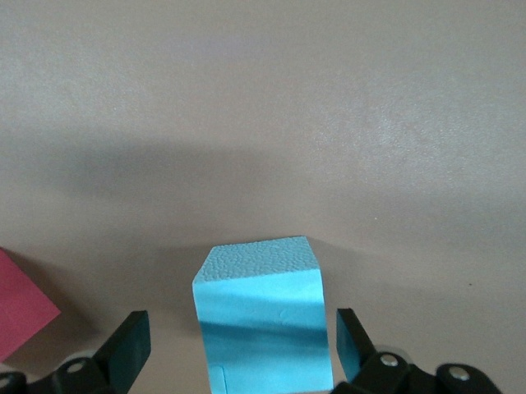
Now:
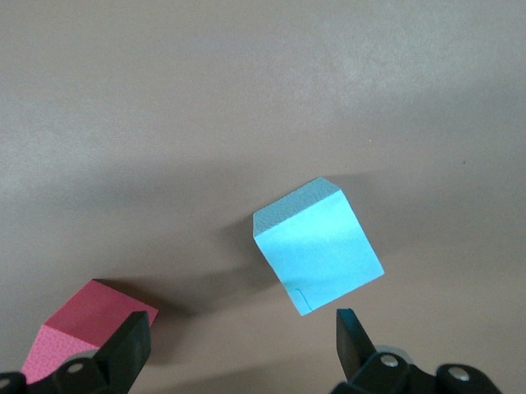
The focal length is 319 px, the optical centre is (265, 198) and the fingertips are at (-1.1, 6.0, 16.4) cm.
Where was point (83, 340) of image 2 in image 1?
out of view
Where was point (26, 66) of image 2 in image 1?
out of view
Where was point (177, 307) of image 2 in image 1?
[85, 317]
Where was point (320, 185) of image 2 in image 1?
[299, 249]
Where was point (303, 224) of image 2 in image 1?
[258, 292]
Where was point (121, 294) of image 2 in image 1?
[26, 278]
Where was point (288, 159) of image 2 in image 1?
[276, 202]
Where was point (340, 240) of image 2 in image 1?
[295, 329]
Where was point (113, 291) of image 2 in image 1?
[18, 271]
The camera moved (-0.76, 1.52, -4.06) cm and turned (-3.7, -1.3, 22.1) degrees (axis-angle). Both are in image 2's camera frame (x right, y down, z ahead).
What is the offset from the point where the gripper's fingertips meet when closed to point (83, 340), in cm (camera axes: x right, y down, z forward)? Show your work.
Same point in image 1: out of view, so can't triangulate
Estimated depth ≈ 20.2 cm
Right of the camera ≈ -11.7 cm
Down from the camera ≈ 9.1 cm
From the fingertips = (right, down, depth) - fingertips = (-11.7, 9.1, 20.2) - (-1.1, 6.0, 16.4) = (-10.6, 3.1, 3.8) cm
Between the fingers? no
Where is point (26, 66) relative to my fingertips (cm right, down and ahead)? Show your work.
Same point in image 1: out of view, so can't triangulate
Estimated depth ≈ 21.6 cm
Right of the camera = (x - centre x) * depth / focal length = (26 - 265) * 21.6 / 319 = -16.2 cm
Down from the camera = (y - centre y) * depth / focal length = (66 - 198) * 21.6 / 319 = -8.9 cm
From the fingertips = (right, down, depth) - fingertips = (-16.2, -8.9, 21.6) - (-1.1, 6.0, 16.4) = (-15.1, -14.9, 5.2) cm
Between the fingers? no
